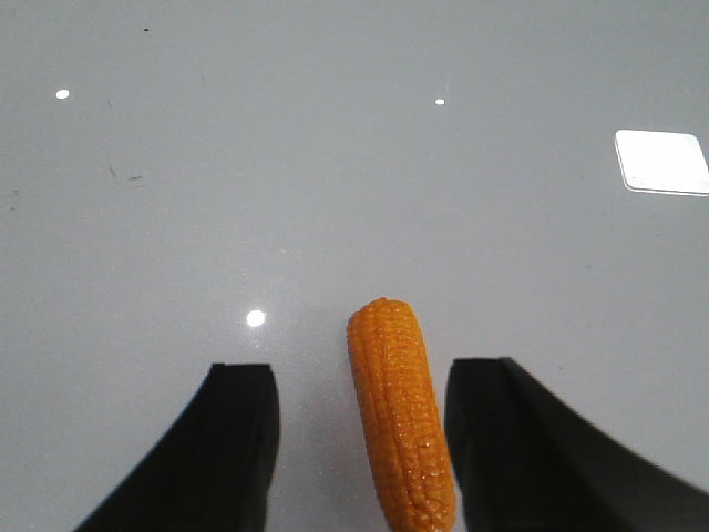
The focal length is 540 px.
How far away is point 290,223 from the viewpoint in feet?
1.36

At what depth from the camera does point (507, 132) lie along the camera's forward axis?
47.1 centimetres

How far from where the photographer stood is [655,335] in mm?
350

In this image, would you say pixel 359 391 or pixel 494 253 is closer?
pixel 359 391

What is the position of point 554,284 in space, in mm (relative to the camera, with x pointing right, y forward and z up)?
(139, 375, -21)

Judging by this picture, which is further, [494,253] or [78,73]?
[78,73]

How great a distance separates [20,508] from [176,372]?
0.10 m

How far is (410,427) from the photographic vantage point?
0.901ft

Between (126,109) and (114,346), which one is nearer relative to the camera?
(114,346)

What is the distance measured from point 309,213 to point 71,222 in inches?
7.11

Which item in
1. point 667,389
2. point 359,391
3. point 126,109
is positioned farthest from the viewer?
point 126,109

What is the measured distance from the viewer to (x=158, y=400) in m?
0.33

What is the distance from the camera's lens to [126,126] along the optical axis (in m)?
0.49

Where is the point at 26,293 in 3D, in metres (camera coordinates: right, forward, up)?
(-0.223, 0.378, -0.027)

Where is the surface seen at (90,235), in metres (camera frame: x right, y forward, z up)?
(-0.194, 0.409, 0.013)

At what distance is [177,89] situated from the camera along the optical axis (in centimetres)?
51.7

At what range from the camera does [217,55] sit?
1.803 feet

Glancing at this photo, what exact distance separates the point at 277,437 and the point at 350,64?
483 millimetres

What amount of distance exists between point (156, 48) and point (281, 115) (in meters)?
0.17

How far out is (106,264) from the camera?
392 mm

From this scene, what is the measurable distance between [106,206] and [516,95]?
366mm

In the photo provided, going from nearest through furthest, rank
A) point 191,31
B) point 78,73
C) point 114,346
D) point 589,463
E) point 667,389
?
point 589,463 < point 667,389 < point 114,346 < point 78,73 < point 191,31

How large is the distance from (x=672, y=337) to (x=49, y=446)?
38.2 centimetres
